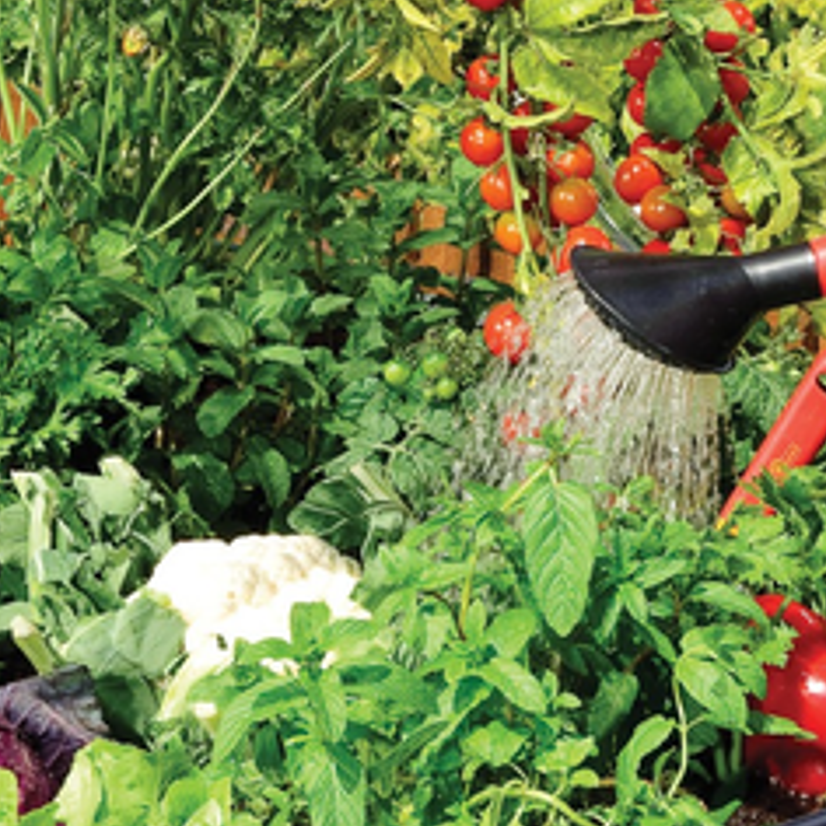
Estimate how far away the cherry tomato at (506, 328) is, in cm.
217.6
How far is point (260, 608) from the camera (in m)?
1.96
